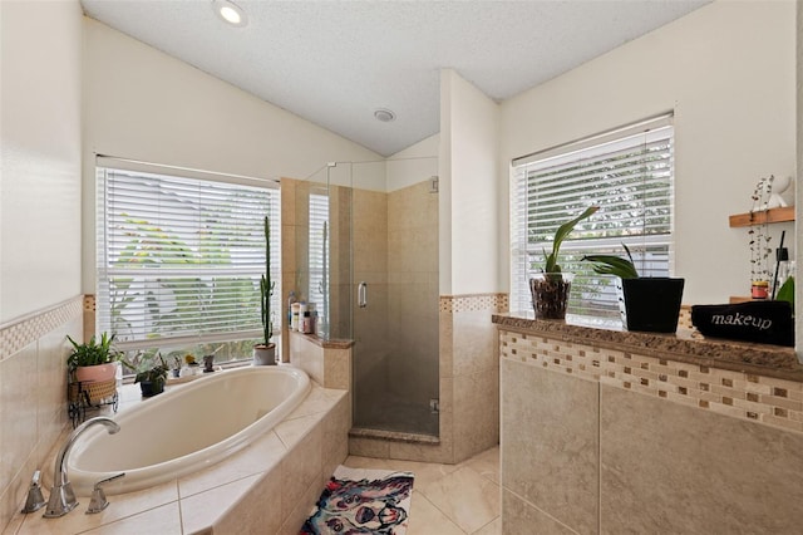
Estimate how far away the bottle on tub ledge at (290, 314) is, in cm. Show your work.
Opposite edges: (293, 290), (290, 329)
Real size ≈ 32.4 cm
Size in pixels = √((293 - 290)² + (329 - 290)²) = 39 px
Focal length ≈ 330 px
Distance from the camera = focal length × real size / size in pixels = 330 × 32.4 / 39 = 274.2 cm
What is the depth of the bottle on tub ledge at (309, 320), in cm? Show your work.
Opposite edges: (307, 302), (310, 334)
Real size ≈ 24.1 cm
Size in pixels = √((310 - 307)² + (334 - 302)²) = 32 px
Distance from the camera = focal length × real size / size in pixels = 330 × 24.1 / 32 = 248.5 cm
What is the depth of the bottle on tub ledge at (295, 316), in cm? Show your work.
Opposite edges: (295, 302), (293, 331)
Real size ≈ 23.0 cm
Size in pixels = √((295 - 293)² + (331 - 302)²) = 29 px
Distance from the camera = focal length × real size / size in pixels = 330 × 23.0 / 29 = 261.7 cm
